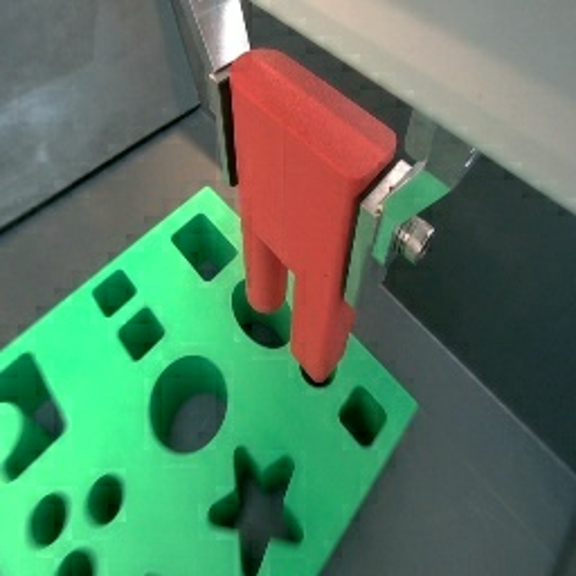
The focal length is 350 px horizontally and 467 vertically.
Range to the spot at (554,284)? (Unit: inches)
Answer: The spot at (554,284) is at a depth of 9.3 inches.
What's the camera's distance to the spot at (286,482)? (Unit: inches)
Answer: The spot at (286,482) lies at roughly 10.0 inches from the camera.
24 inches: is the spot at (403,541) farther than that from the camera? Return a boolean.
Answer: False
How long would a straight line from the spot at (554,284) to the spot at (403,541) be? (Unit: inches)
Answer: As the crow flies, the spot at (554,284) to the spot at (403,541) is 6.7 inches.
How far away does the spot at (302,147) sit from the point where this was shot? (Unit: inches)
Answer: Looking through the camera, the spot at (302,147) is about 4.3 inches away.
